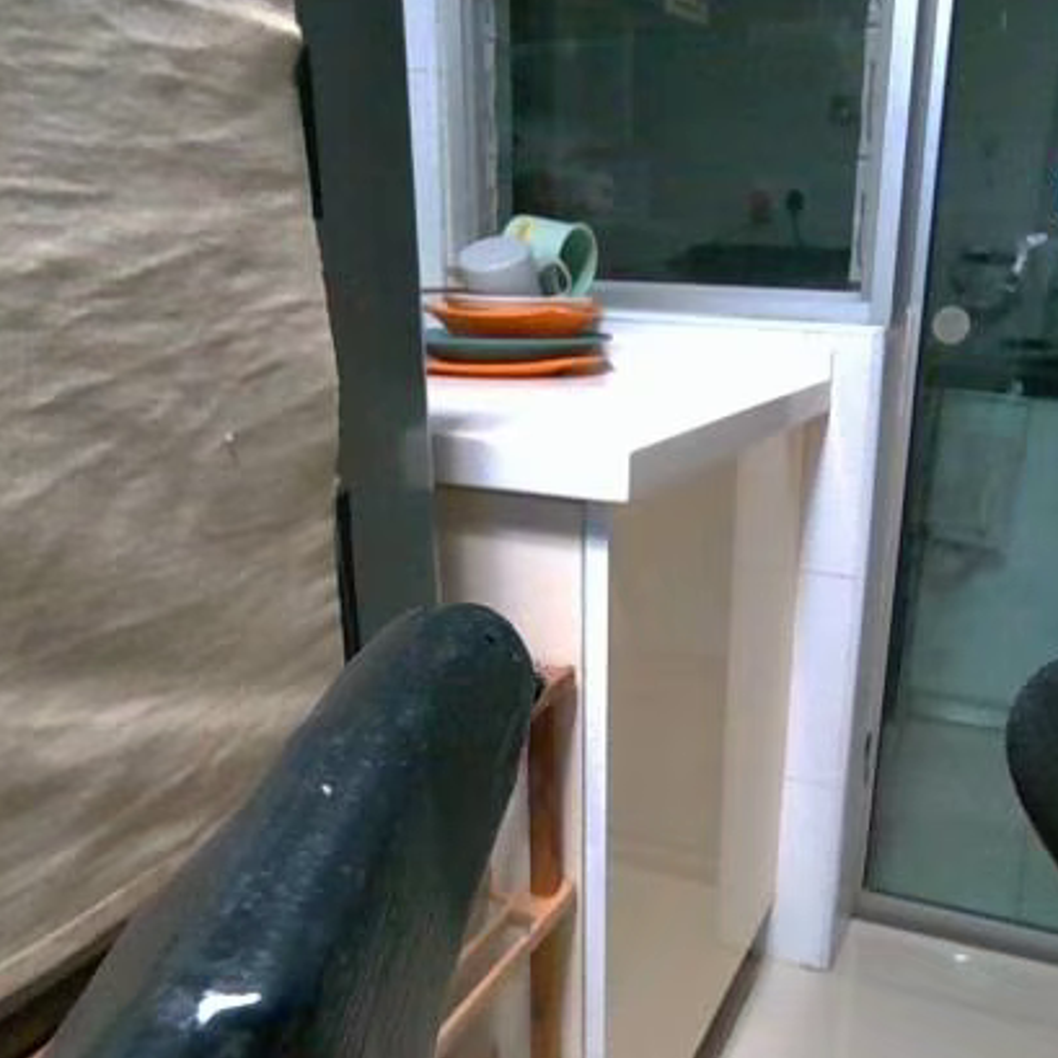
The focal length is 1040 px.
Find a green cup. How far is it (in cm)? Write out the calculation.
Location: (560, 241)
Edges: (529, 215), (594, 275)
Apparent span = √((594 - 529)² + (275 - 215)²) = 88 px
Actual span ≈ 8.2 cm
Depth = focal length × actual span / apparent span = 1040 × 8.2 / 88 = 96.9 cm
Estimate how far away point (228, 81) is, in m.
0.401
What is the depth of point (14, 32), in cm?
32.6
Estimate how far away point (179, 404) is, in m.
0.396
